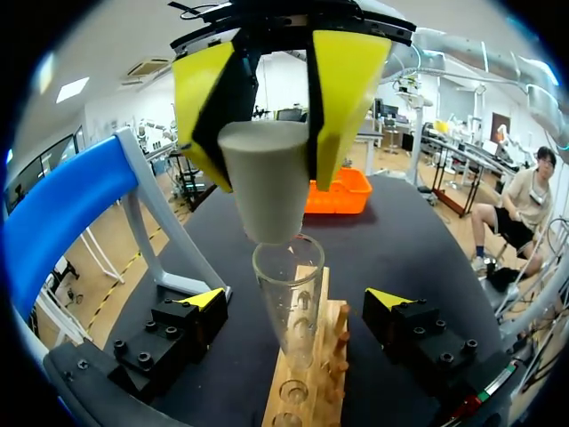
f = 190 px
| the point at x=336, y=375 depth (from camera) | 150 millimetres |
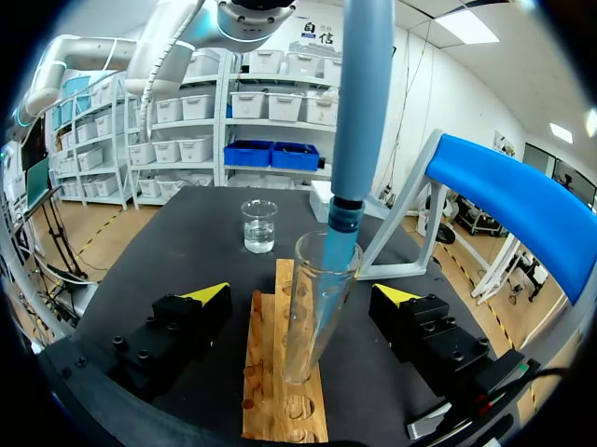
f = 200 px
| the point at x=421, y=68 depth (from camera) | 1696 millimetres |
